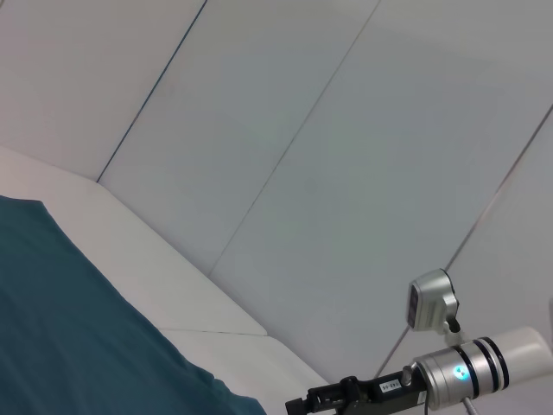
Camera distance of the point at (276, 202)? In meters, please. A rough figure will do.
1.01 m.
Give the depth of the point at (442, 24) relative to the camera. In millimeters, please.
924 mm.
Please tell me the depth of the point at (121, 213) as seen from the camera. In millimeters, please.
1079 mm.
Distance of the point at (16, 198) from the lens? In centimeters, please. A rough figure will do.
79 cm.
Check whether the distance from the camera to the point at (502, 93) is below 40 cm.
No.
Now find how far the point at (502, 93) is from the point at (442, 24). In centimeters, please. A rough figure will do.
17 cm.
